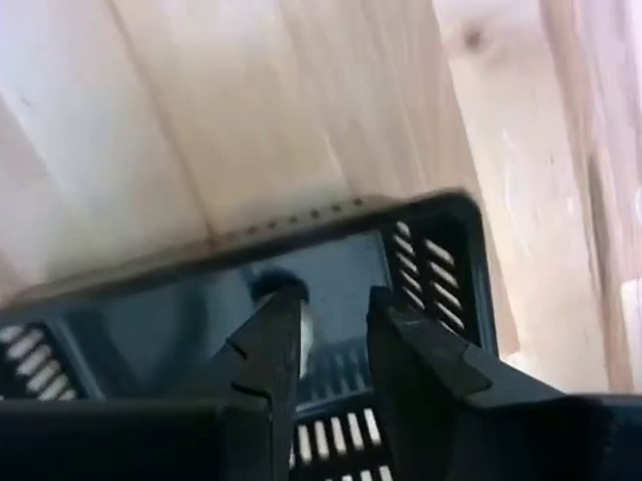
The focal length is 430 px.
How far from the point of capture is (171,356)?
168mm

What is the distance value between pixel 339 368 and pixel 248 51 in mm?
121

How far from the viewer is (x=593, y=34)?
0.141m

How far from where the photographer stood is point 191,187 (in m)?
0.148

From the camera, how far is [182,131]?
5.57 inches

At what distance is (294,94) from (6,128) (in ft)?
0.311

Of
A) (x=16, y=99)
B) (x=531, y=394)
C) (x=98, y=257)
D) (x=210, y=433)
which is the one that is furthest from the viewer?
(x=98, y=257)

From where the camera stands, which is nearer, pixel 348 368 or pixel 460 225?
pixel 460 225

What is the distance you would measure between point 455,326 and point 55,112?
0.140 meters

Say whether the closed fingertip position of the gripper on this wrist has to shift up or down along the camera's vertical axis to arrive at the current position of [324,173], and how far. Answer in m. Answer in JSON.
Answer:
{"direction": "up", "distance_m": 0.041}

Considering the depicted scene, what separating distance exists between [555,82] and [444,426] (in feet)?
0.416

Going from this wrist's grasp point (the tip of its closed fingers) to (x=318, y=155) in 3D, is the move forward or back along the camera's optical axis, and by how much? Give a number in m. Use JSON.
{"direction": "forward", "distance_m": 0.039}

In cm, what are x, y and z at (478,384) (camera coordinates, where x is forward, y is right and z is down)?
(6.4, 2.3, 2.1)

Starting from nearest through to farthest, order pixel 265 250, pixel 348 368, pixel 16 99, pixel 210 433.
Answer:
pixel 210 433 → pixel 265 250 → pixel 16 99 → pixel 348 368

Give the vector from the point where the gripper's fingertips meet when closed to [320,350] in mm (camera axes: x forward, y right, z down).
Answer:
(62, -6, 25)

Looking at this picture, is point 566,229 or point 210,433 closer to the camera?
point 210,433

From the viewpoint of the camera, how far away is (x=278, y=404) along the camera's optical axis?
66mm

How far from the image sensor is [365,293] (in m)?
0.165

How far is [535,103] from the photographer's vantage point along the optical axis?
0.148m

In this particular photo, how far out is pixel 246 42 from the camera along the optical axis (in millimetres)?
134

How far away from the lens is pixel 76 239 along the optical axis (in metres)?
0.151

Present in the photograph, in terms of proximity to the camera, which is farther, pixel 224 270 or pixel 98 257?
pixel 98 257

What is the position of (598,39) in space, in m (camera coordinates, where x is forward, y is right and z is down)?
(0.142, 0.088, -0.064)

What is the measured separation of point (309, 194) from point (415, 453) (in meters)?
0.094

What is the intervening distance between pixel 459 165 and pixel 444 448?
0.108 meters

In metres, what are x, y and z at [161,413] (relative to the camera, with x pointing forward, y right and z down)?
(0.035, -0.013, 0.014)

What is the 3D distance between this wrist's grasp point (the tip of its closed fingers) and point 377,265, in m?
0.054
